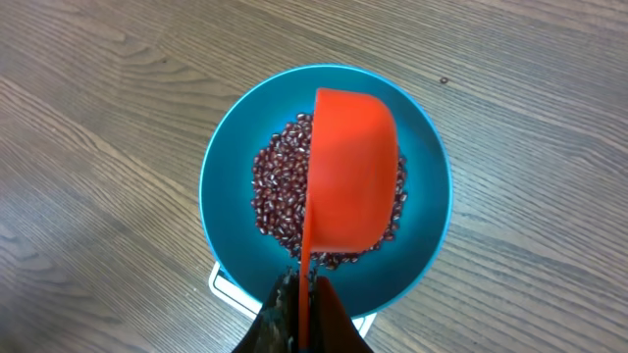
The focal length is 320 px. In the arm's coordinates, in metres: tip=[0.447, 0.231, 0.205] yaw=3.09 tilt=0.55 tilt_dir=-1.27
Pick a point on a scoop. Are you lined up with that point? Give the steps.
Scoop: pixel (354, 150)
Spot straight below the gripper: (357, 231)
Offset right in the image ≈ 0.013 m
Offset up in the image ≈ 0.043 m
Image right, in the arm's axes = (cos(yaw), sin(yaw)) = (cos(3.09), sin(3.09)) = (-0.999, 0.052)
Image up, in the arm's axes = (-sin(yaw), cos(yaw)) = (-0.052, -0.999)
Move = offset right × image right + offset up × image up = 0.013 × (-0.999, 0.052) + 0.043 × (-0.052, -0.999) = (-0.015, -0.042) m
Goal = tip + move = (0.447, 0.231) + (-0.015, -0.042) = (0.432, 0.189) m
Length of the move = √((-0.015)² + (-0.042)²) = 0.045 m
Lined up (within 0.02 m)? 0.045 ≥ 0.02, so no
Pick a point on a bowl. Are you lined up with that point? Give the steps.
Bowl: pixel (374, 280)
Spot straight below the gripper: (357, 231)
Offset right in the image ≈ 0.015 m
Offset up in the image ≈ -0.028 m
Image right, in the arm's axes = (cos(yaw), sin(yaw)) = (cos(3.09), sin(3.09)) = (-0.999, 0.052)
Image up, in the arm's axes = (-sin(yaw), cos(yaw)) = (-0.052, -0.999)
Move = offset right × image right + offset up × image up = 0.015 × (-0.999, 0.052) + (-0.028) × (-0.052, -0.999) = (-0.014, 0.029) m
Goal = tip + move = (0.447, 0.231) + (-0.014, 0.029) = (0.433, 0.260) m
Length of the move = √((-0.014)² + 0.029²) = 0.032 m
Lined up (within 0.02 m)? 0.032 ≥ 0.02, so no
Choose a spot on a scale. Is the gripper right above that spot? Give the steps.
Scale: pixel (223, 287)
Spot straight below the gripper: (357, 231)
Offset right in the image ≈ -0.128 m
Offset up in the image ≈ -0.057 m
Image right, in the arm's axes = (cos(yaw), sin(yaw)) = (cos(3.09), sin(3.09)) = (-0.999, 0.052)
Image up, in the arm's axes = (-sin(yaw), cos(yaw)) = (-0.052, -0.999)
Move = offset right × image right + offset up × image up = -0.128 × (-0.999, 0.052) + (-0.057) × (-0.052, -0.999) = (0.131, 0.050) m
Goal = tip + move = (0.447, 0.231) + (0.131, 0.050) = (0.578, 0.281) m
Length of the move = √(0.131² + 0.050²) = 0.140 m
Lined up (within 0.02 m)? 0.140 ≥ 0.02, so no
